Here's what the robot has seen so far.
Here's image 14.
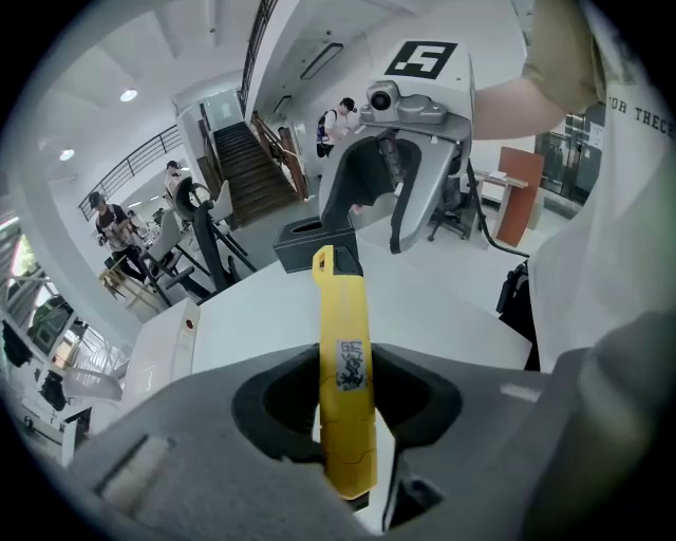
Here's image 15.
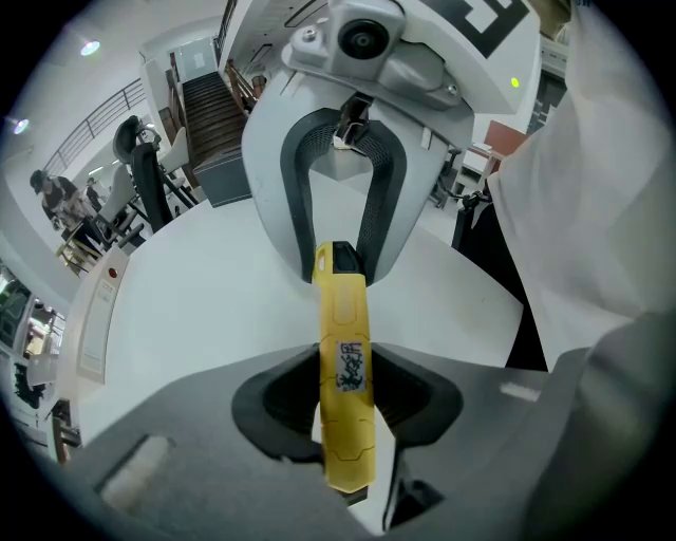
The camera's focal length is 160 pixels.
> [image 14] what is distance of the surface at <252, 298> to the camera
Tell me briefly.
I'd estimate 37.6 centimeters.
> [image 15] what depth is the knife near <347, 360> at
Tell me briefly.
The depth is 7.6 centimeters.
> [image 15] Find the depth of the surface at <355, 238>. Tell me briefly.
Depth: 20.7 centimeters.
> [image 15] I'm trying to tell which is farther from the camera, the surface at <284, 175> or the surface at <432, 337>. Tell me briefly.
The surface at <432, 337> is further away.
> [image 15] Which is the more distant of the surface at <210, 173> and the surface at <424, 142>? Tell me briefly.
The surface at <210, 173> is more distant.
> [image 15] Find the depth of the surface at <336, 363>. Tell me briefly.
That's 7.6 centimeters.
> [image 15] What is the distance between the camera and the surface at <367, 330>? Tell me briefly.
Approximately 8.0 centimeters.
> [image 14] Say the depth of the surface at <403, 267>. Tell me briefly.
Around 35.7 centimeters.
